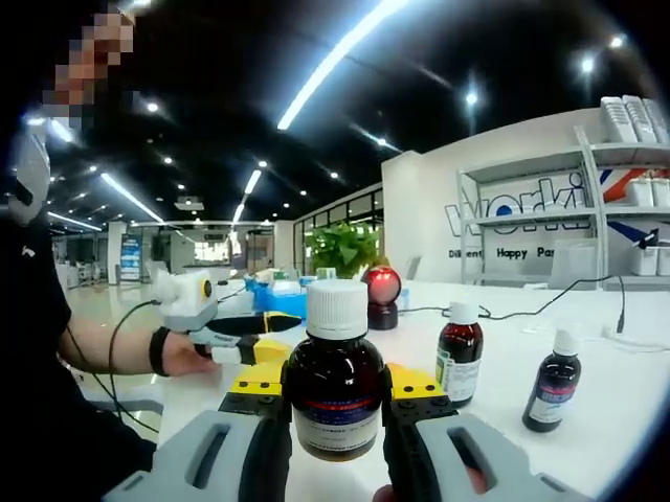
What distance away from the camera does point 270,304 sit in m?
0.53

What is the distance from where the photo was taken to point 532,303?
49.5 cm

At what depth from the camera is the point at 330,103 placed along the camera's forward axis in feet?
7.81

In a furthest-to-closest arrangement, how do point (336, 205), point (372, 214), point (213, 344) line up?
point (336, 205) → point (372, 214) → point (213, 344)

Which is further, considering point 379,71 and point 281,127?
point 281,127

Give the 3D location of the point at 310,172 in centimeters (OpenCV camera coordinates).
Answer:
(-71.7, -181.2, 444.8)

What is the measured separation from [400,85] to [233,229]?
19.607 feet

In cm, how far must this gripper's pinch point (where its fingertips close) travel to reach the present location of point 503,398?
19.4

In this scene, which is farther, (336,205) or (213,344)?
(336,205)

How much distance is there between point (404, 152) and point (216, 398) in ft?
11.79

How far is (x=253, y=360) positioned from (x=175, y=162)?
4.83 m

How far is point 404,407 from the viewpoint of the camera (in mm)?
64

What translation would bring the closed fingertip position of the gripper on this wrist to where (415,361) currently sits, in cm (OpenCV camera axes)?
(9.7, 10.4, 17.2)

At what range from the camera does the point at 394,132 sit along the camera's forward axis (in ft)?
9.85

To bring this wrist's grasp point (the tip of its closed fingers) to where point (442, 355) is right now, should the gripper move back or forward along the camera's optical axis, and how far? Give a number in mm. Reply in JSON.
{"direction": "forward", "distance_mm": 58}

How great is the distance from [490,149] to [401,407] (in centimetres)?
307.8

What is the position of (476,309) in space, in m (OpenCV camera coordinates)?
(0.124, 0.049, 0.177)

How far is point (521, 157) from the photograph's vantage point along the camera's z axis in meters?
1.44

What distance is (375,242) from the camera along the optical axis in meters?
0.91

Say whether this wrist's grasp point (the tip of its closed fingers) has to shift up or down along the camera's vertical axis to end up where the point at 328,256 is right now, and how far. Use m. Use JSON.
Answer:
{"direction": "up", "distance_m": 0.057}

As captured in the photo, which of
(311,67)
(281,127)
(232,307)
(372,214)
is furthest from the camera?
(372,214)

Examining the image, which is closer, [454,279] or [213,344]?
[213,344]

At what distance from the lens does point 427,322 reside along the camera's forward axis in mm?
486

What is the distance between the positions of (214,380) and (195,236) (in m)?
7.02

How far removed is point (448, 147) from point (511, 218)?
1467 millimetres

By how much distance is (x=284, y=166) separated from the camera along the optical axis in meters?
4.14

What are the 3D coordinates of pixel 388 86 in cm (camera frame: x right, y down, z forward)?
(53.0, -202.7, 201.7)
